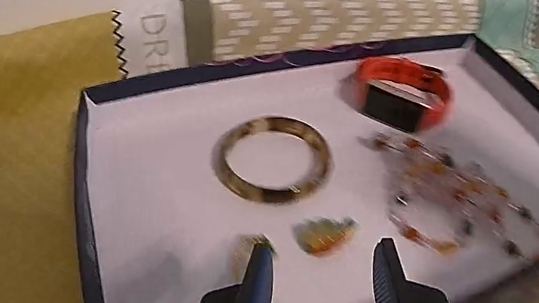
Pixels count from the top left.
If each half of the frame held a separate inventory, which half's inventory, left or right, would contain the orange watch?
Right
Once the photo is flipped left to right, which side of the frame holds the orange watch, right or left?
Left
